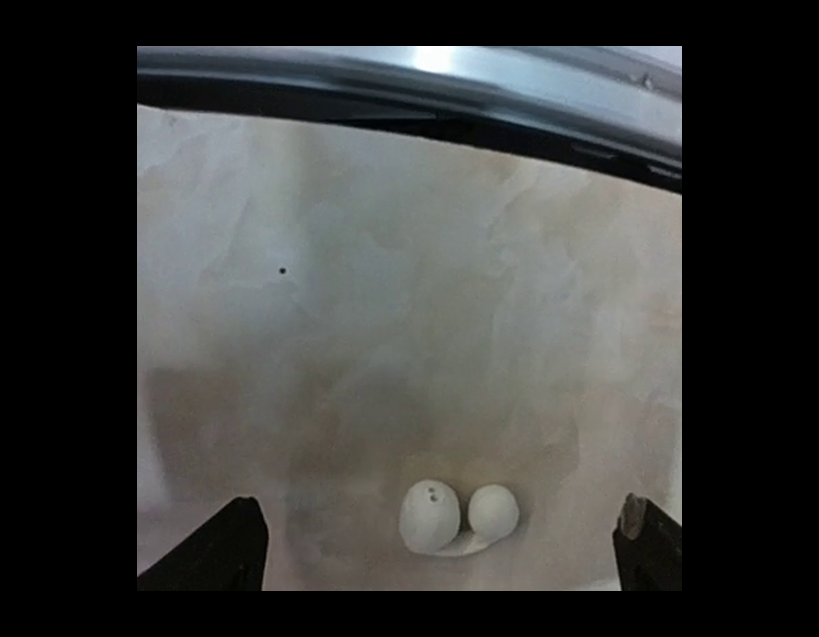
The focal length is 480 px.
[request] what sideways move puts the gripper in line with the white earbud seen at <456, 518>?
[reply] right: 0.4 cm
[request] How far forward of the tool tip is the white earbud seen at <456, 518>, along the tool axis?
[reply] 0.9 cm
